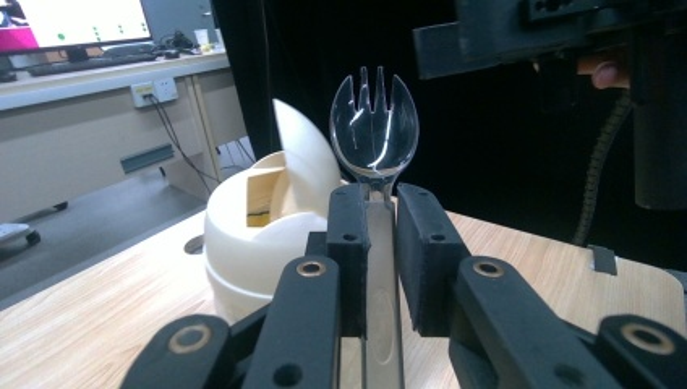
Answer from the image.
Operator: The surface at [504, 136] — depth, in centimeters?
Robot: 83.7
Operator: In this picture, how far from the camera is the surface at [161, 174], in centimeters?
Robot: 205.1
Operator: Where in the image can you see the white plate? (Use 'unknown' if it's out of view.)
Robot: unknown
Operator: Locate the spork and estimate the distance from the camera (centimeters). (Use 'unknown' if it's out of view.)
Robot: [375, 128], 12.9 cm
